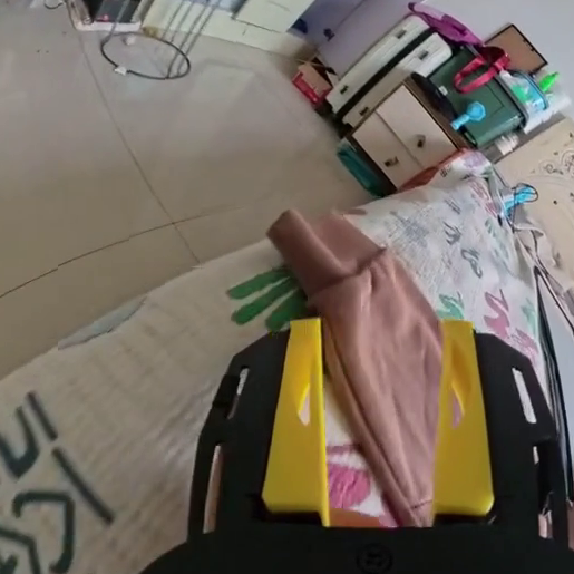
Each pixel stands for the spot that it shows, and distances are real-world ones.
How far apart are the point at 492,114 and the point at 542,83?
1.751 feet

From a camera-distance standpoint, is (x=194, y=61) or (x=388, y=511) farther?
(x=194, y=61)

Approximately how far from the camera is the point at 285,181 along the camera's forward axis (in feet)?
5.25

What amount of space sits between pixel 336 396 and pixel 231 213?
1.15 meters

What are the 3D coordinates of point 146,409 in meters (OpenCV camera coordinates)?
(-0.077, 0.060, 0.153)

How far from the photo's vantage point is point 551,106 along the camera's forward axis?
1.54m

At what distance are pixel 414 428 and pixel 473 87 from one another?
2310 millimetres

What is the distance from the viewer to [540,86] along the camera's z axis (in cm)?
148.2

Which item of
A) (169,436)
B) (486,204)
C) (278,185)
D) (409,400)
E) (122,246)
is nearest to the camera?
(169,436)

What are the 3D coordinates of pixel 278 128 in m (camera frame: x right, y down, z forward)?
(-0.099, -0.971, 1.843)

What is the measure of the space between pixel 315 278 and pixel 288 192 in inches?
54.58

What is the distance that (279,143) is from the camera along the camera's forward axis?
69.50 inches

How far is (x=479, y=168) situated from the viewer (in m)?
1.54

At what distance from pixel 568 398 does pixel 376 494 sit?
0.79 m

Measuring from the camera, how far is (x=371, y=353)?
0.761 feet

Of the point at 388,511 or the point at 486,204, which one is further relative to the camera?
the point at 486,204

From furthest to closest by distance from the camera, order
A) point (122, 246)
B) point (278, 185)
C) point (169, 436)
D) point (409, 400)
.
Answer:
1. point (278, 185)
2. point (122, 246)
3. point (409, 400)
4. point (169, 436)

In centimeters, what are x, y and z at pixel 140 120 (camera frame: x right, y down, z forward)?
(-69.4, -72.8, 126.7)

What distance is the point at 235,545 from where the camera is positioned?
1.91 inches

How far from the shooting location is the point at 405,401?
0.726 feet

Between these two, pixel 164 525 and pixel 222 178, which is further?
pixel 222 178

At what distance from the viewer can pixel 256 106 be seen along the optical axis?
1.86m

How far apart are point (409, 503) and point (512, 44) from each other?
3.01 meters
